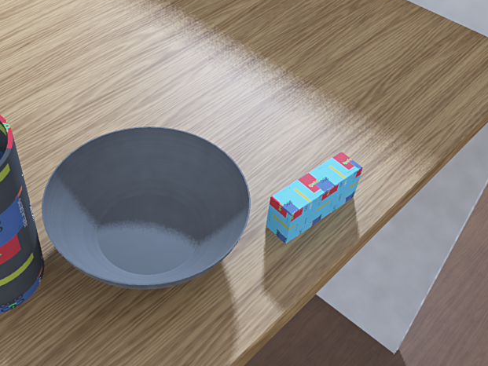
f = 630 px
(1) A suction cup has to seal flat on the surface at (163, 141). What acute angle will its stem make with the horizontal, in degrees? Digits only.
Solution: 30
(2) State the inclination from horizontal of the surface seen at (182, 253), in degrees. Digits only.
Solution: 0
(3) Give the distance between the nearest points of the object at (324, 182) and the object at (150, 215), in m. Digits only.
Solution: 0.027
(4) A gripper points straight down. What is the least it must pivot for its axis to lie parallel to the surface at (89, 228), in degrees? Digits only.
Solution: 52
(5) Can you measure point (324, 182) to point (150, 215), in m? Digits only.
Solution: 0.193
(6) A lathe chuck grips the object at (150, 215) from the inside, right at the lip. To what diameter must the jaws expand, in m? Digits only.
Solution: 0.208
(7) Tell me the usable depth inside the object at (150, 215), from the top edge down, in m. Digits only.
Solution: 0.059
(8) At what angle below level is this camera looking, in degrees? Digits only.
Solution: 47
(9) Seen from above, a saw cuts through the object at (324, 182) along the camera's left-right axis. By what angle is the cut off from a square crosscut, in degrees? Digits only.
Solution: 43
